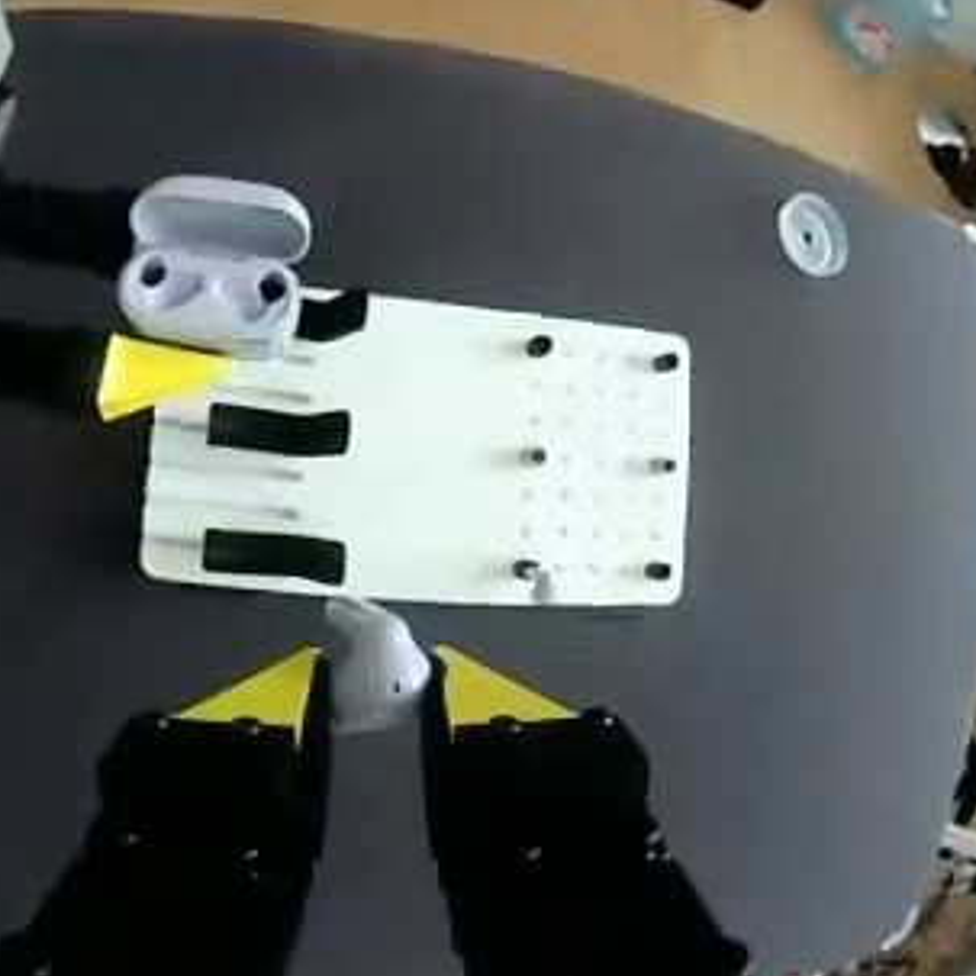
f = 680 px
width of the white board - 16 centimetres
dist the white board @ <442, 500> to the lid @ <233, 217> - 21 centimetres
